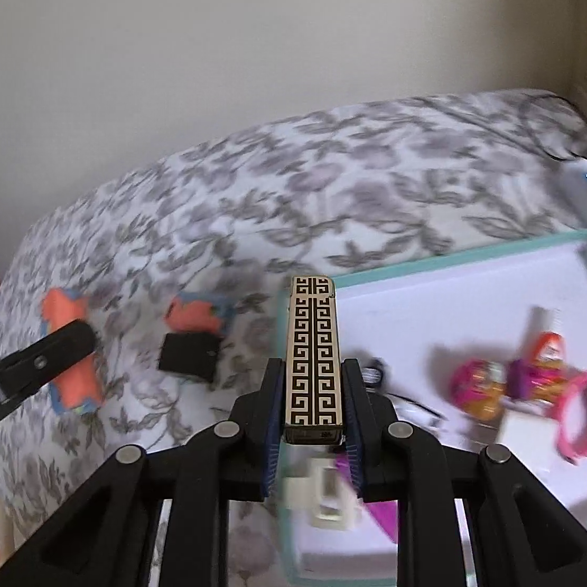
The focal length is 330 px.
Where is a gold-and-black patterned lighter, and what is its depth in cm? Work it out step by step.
Location: (313, 359)
Opposite edges: (286, 360), (339, 360)
Size in the image = 339 - 286 = 53 px
Physical size: about 2.0 cm
Distance from the camera = focal length * physical size / size in the image = 330 * 2.0 / 53 = 12.5 cm
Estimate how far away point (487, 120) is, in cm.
35.0
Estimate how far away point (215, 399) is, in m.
0.270
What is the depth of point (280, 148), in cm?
42.7
